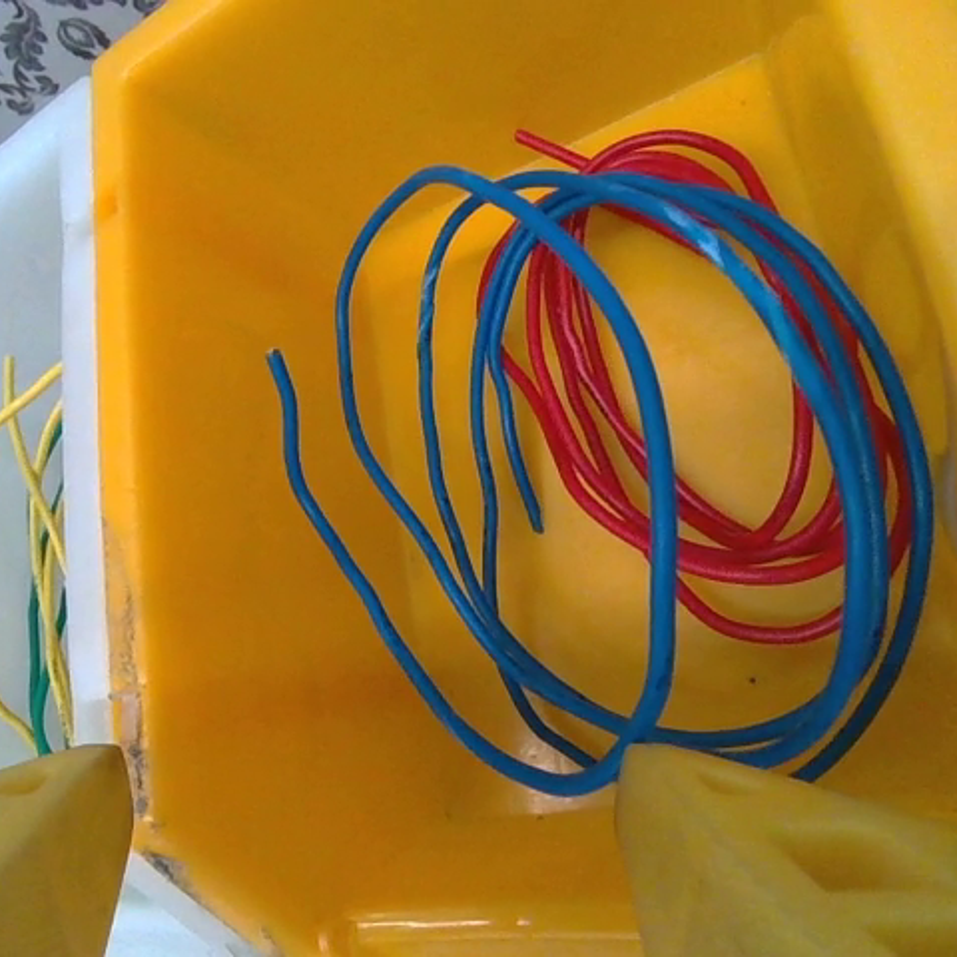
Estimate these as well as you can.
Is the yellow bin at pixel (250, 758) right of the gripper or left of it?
left
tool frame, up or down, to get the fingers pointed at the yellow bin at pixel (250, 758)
down
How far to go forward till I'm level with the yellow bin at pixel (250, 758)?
about 2.4 centimetres
